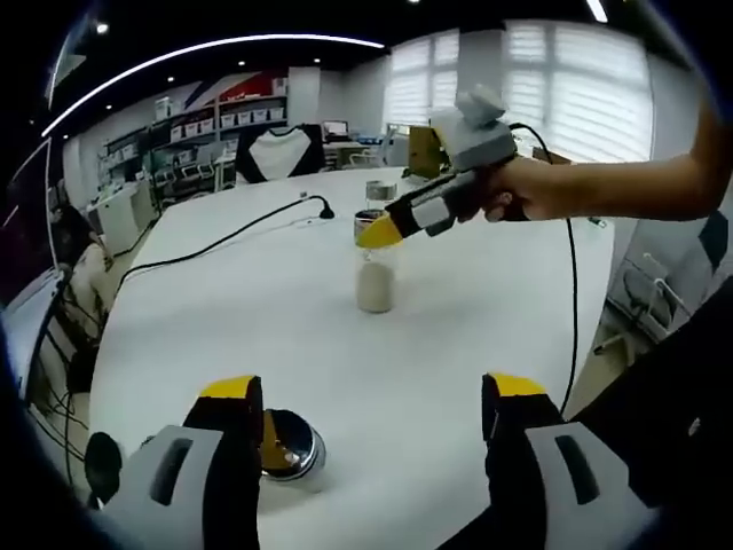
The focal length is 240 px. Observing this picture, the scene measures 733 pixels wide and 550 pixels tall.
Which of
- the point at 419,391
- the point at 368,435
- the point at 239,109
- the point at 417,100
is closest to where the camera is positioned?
the point at 368,435

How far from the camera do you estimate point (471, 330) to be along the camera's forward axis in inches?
11.39

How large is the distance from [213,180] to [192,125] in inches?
56.95

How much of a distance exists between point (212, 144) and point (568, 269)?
4.768 meters

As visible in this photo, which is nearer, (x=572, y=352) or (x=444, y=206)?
(x=444, y=206)

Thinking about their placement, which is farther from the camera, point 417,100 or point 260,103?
point 260,103

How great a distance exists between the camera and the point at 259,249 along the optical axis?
1.449 ft

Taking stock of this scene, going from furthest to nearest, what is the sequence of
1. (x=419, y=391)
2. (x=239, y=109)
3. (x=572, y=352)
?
1. (x=239, y=109)
2. (x=572, y=352)
3. (x=419, y=391)

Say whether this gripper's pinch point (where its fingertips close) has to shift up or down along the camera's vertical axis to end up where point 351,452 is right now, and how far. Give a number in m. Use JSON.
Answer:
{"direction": "down", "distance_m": 0.102}

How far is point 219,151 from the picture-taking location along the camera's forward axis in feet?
10.297

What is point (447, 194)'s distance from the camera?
194 millimetres

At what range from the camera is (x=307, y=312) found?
30.8 centimetres

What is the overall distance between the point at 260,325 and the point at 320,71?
5.575m

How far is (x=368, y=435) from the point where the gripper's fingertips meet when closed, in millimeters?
107

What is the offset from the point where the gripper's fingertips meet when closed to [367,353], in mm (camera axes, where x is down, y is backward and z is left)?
(39, -134, 6)

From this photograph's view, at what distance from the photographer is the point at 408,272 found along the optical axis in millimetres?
399

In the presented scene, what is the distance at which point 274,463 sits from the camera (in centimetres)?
8.5

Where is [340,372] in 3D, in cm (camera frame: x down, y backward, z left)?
(10.4, -23.4, 3.5)

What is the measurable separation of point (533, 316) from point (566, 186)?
226mm

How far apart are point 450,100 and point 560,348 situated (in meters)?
3.258

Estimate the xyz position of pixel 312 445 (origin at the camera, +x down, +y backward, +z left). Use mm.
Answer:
(89, -98, 32)

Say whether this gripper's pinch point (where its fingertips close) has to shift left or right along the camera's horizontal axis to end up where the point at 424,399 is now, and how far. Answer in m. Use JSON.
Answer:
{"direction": "right", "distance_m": 0.051}

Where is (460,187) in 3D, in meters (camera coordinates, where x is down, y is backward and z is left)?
(-0.075, -0.192, -0.076)

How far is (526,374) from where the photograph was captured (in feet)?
0.743

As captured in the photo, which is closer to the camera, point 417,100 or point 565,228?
point 565,228

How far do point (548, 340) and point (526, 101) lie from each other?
8.570 feet

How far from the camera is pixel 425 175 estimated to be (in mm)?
1036
